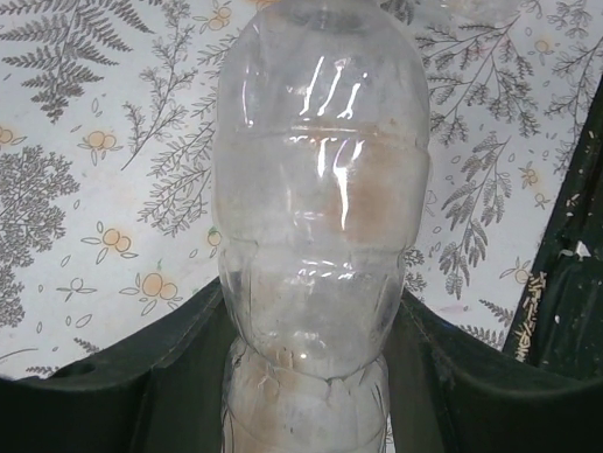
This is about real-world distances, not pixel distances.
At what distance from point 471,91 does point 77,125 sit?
0.813ft

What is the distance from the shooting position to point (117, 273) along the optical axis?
0.259m

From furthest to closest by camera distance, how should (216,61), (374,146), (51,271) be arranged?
(216,61), (51,271), (374,146)

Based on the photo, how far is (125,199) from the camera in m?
0.268

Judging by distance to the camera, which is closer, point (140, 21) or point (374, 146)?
point (374, 146)

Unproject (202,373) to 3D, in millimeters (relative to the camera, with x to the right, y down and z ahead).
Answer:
(-21, 31, 97)

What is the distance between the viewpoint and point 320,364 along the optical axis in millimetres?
96

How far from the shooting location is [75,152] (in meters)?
0.273

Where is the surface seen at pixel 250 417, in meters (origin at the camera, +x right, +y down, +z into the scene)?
(-0.011, 0.042, 0.101)

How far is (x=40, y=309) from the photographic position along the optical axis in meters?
0.252

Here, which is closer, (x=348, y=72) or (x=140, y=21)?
(x=348, y=72)

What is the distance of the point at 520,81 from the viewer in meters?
0.299

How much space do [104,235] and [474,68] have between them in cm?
25.5

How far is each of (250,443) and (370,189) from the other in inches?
2.44

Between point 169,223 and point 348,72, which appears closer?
point 348,72

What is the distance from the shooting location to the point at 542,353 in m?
0.267

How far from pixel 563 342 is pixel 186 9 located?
1.031 ft

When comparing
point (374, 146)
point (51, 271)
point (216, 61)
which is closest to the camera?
point (374, 146)

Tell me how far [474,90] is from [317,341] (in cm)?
25.5

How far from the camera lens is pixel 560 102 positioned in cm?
29.7

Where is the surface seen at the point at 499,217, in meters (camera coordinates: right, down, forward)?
(0.122, -0.005, 0.278)

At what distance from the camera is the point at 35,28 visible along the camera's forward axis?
289mm
